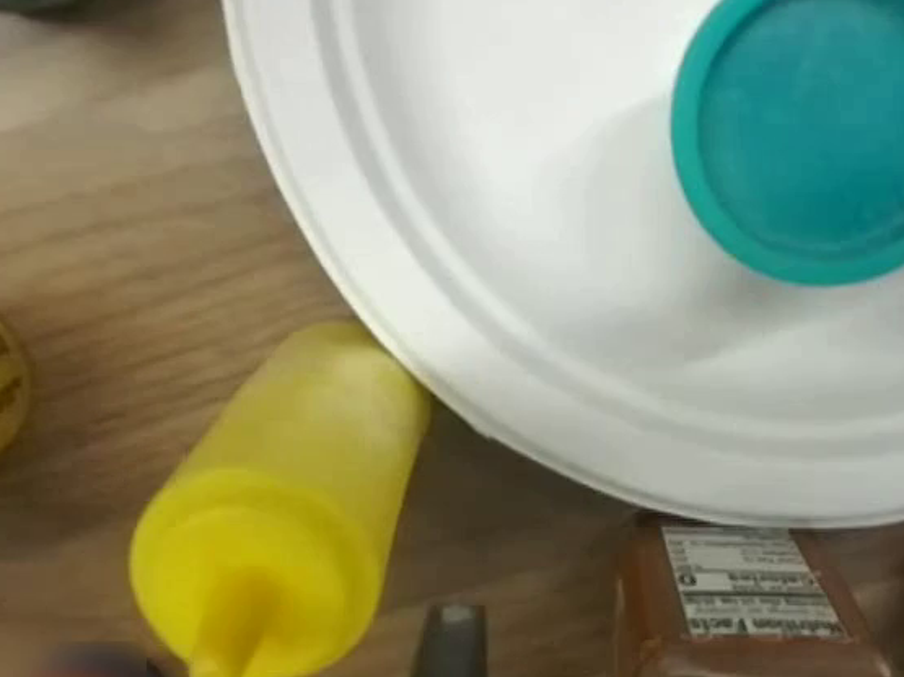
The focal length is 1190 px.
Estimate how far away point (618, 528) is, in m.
0.263
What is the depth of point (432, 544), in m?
0.263
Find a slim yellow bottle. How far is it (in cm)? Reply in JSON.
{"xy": [272, 513], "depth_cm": 16.2}
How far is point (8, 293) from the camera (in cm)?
24.3
